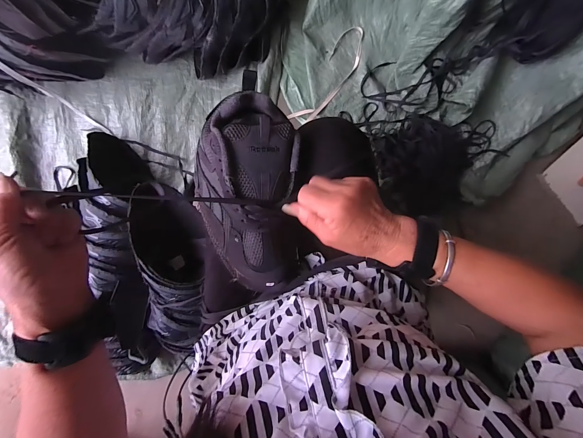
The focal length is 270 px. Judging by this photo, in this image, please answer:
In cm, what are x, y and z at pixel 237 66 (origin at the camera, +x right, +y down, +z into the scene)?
(-13.7, -38.9, 70.3)

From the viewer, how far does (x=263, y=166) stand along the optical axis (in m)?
0.31

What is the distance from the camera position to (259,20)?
620 mm

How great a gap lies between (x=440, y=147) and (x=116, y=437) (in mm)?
817

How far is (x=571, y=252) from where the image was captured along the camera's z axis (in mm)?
894

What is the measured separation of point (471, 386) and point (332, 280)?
0.571 ft

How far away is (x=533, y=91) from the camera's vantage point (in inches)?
28.36

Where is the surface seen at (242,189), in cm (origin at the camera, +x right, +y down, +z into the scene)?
(-5.5, -3.3, 31.5)

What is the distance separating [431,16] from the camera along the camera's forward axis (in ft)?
2.05

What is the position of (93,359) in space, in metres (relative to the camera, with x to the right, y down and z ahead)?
(-0.192, 0.137, 0.267)

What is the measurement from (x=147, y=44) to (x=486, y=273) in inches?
29.54

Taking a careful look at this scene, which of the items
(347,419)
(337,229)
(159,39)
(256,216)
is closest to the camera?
(347,419)

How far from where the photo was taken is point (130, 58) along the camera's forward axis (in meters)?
0.72

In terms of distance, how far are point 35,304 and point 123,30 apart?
22.67 inches

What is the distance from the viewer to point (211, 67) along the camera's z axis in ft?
2.16

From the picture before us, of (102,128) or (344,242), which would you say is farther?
(102,128)

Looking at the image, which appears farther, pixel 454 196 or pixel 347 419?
pixel 454 196

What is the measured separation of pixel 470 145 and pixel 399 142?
237mm

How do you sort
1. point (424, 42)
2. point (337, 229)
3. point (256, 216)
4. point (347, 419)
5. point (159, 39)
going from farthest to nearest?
point (424, 42)
point (159, 39)
point (256, 216)
point (337, 229)
point (347, 419)

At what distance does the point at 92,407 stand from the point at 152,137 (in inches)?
24.97

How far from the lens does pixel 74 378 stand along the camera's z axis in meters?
0.25

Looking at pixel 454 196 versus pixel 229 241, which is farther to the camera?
pixel 454 196

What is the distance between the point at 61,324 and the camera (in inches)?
9.40
